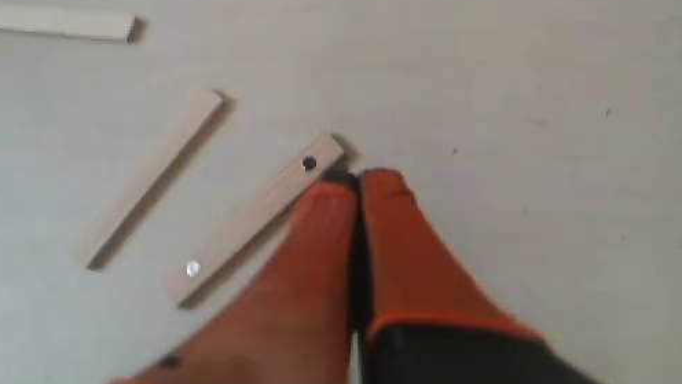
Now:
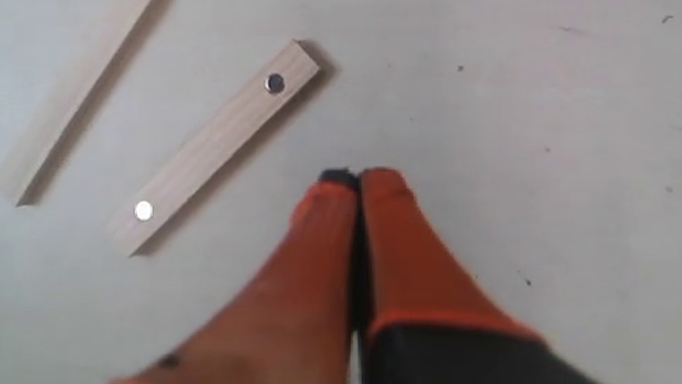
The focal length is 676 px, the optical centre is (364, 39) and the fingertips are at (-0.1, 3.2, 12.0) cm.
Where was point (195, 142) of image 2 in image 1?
[240, 211]
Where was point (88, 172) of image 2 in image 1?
[150, 240]
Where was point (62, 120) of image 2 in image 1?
[135, 197]
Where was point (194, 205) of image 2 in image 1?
[234, 266]
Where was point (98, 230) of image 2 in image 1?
[152, 288]
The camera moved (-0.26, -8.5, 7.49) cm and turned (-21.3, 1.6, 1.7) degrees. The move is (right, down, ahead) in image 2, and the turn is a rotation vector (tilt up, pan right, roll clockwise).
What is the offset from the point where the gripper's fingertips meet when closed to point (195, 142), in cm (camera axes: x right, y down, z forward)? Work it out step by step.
In image 1: (240, 211)
Lens distortion: small
Without the rotation = (240, 211) rotated by (21.3, -1.6, -1.7) degrees = (225, -40)
Disparity in y = -40 - 142 = -182 px
Pixels from centre = -40 - 39 = -79 px
Depth = (focal length * move down - pixels from centre * move ahead) / disparity = (676 * (-8.5) - (-79) * 7.49) / (-182) = (-5746 - (-591.71)) / (-182) = -5154.29 / (-182) = 28.3 cm
Right of the camera = (x - centre x) * depth / focal length = (195 - 364) * 28.3 / 676 = -7.1 cm
Down from the camera = (y - centre y) * depth / focal length = (142 - 39) * 28.3 / 676 = 4.3 cm
Offset = (right, down, depth) - fingertips = (-7.1, 4.3, 28.3) - (-0.1, 3.2, 12.0) = (-7.0, 1.1, 16.3) cm
Between the fingers? no
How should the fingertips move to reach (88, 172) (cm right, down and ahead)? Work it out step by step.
In image 1: (150, 240)
Lens distortion: small
Without the rotation = (150, 240) rotated by (21.3, -1.6, -1.7) degrees = (140, -10)
Disparity in y = -10 - 172 = -182 px
Pixels from centre = -10 - 39 = -49 px
Depth = (focal length * move down - pixels from centre * move ahead) / disparity = (676 * (-8.5) - (-49) * 7.49) / (-182) = (-5746 - (-367.01)) / (-182) = -5378.99 / (-182) = 29.6 cm
Right of the camera ≈ -11.9 cm
Down from the camera ≈ 5.8 cm
Offset = (right, down, depth) - fingertips = (-11.9, 5.8, 29.6) - (-0.1, 3.2, 12.0) = (-11.8, 2.6, 17.6) cm
Between the fingers? no
